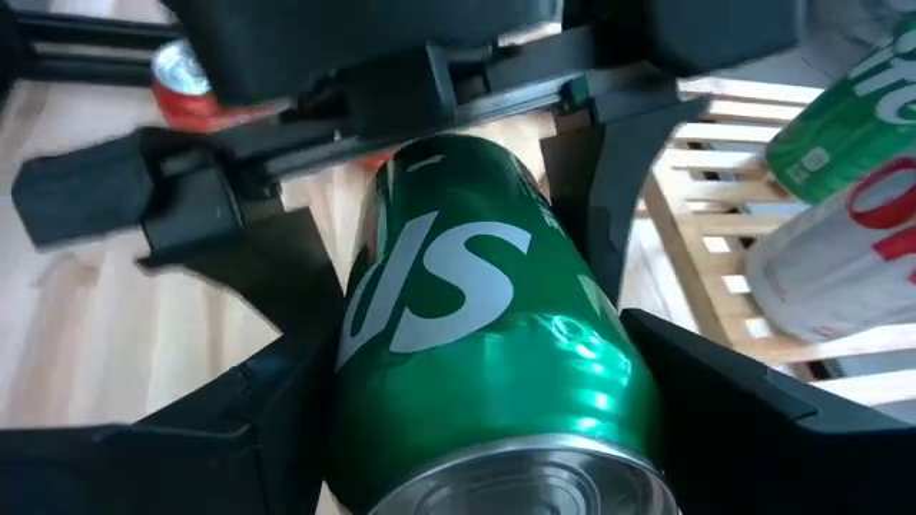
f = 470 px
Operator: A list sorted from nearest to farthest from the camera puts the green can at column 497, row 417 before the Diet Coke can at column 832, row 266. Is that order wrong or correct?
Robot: Correct.
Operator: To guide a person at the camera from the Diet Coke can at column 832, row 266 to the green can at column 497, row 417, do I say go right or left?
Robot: Left.
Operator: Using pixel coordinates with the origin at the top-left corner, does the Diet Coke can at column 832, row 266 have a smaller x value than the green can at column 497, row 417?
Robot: No.
